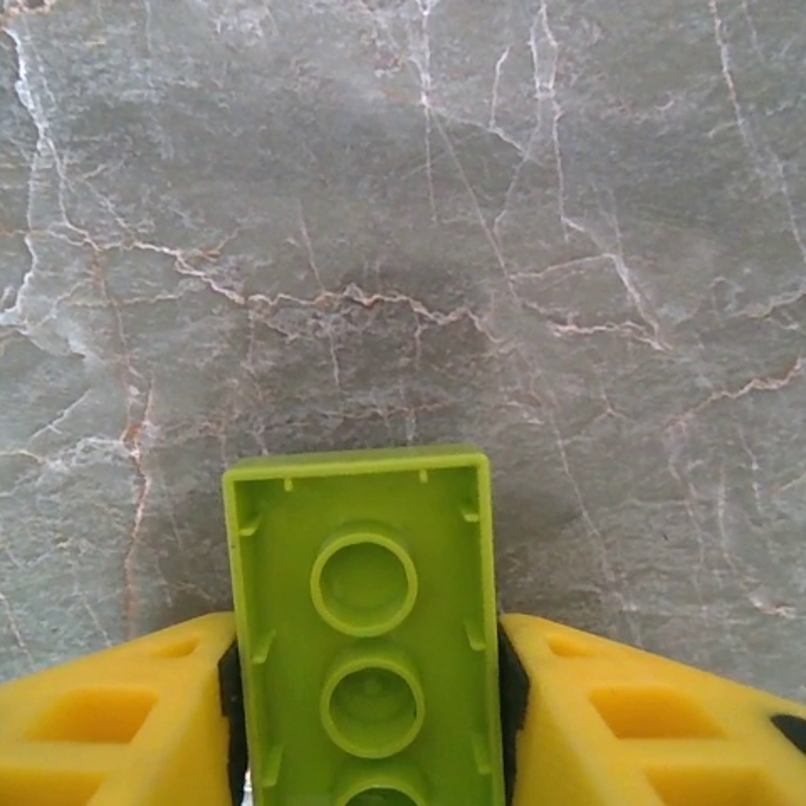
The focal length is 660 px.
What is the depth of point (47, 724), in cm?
6.5
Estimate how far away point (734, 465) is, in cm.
9.2
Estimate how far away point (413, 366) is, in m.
0.091
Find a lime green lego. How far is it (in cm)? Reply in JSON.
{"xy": [360, 546], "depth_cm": 8.1}
